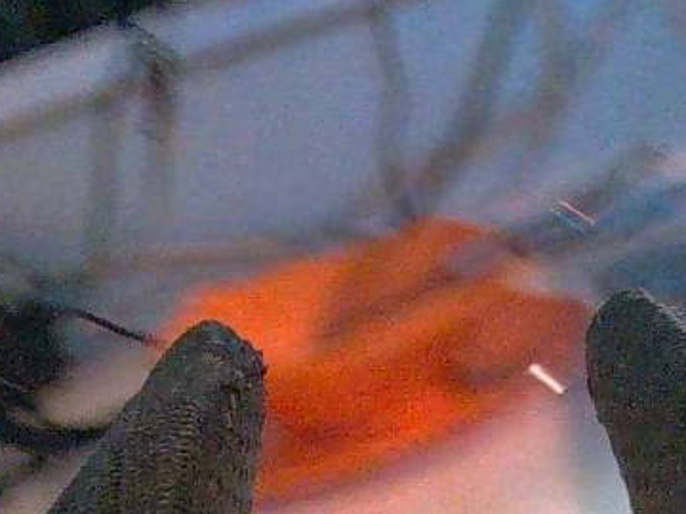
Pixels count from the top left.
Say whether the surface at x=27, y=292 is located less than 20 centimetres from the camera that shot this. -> no
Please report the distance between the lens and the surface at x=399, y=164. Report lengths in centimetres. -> 53 centimetres
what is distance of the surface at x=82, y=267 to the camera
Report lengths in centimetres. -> 60 centimetres
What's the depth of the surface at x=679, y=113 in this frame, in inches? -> 19 inches
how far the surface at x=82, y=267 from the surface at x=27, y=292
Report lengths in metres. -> 0.04 metres
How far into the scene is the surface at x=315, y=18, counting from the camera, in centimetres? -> 51 centimetres
